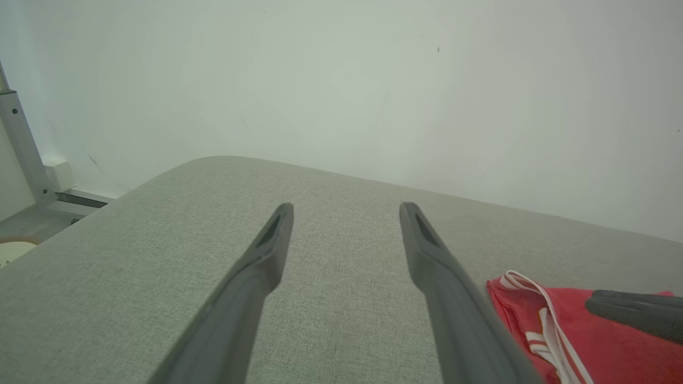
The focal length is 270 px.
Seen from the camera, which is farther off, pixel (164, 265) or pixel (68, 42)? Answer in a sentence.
Pixel (68, 42) is the farther one.

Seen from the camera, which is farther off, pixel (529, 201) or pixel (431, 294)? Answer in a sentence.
Pixel (529, 201) is the farther one.

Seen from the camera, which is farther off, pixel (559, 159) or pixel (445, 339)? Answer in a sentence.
Pixel (559, 159) is the farther one.

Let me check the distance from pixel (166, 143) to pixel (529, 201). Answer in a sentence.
That's roughly 92.2 cm.

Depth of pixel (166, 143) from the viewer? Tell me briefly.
Somewhere near 68.0 cm.

